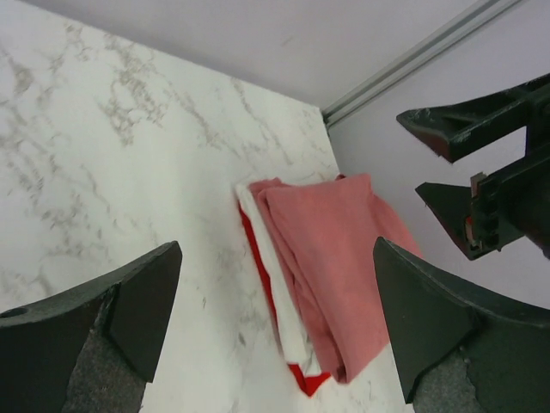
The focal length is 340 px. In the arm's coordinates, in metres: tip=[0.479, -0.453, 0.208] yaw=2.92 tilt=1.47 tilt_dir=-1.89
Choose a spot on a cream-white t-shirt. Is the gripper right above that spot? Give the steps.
Cream-white t-shirt: pixel (273, 271)
Going straight down, the gripper lands at: (118, 323)
Error right in the picture ≈ 0.127 m
Error up in the picture ≈ 0.064 m
Picture right, in the arm's axes = (cos(yaw), sin(yaw)) = (cos(2.92), sin(2.92)) = (-0.976, 0.220)
Picture up, in the arm's axes = (-sin(yaw), cos(yaw)) = (-0.220, -0.976)
Move = error right × picture right + error up × picture up = 0.127 × (-0.976, 0.220) + 0.064 × (-0.220, -0.976) = (-0.138, -0.035) m
Target = tip + move = (0.479, -0.453) + (-0.138, -0.035) = (0.341, -0.488) m
Length of the move = √((-0.138)² + (-0.035)²) = 0.142 m
Lined up (within 0.02 m)? 0.142 ≥ 0.02, so no
